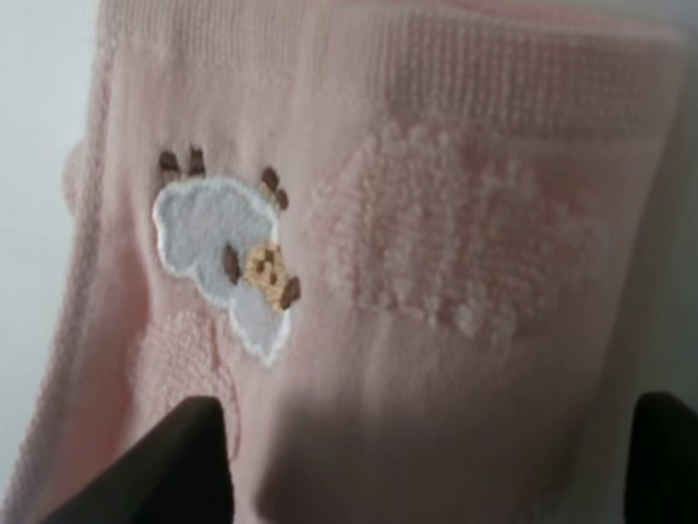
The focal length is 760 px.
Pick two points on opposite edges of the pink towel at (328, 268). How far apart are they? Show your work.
True size ~ 10.0 cm
Edges: (75, 219), (610, 324)
Size in pixels = sqrt((610 - 75)**2 + (324 - 219)**2) = 545 px
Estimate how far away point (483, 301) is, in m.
0.106
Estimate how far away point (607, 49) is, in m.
0.100
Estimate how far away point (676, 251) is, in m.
0.120
